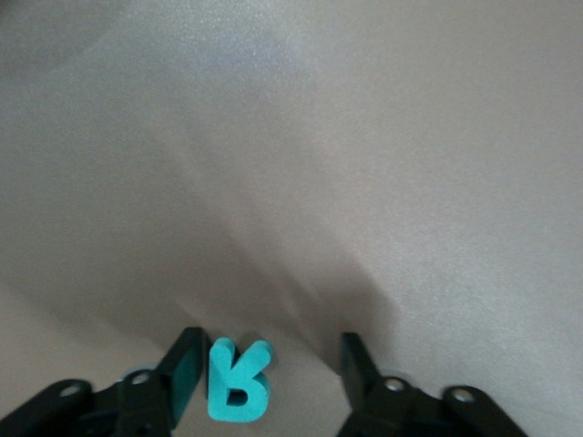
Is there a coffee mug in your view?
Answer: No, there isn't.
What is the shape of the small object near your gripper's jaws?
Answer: It is shaped like a chunky letter, resembling an R or a K.
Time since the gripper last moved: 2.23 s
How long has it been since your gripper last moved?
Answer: It has been 2.23 seconds since my gripper last moved.
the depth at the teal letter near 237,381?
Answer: approx. 14.4 cm
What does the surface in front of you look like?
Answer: It is a plain, smooth, pale greyish-beige surface with soft shadows on it.
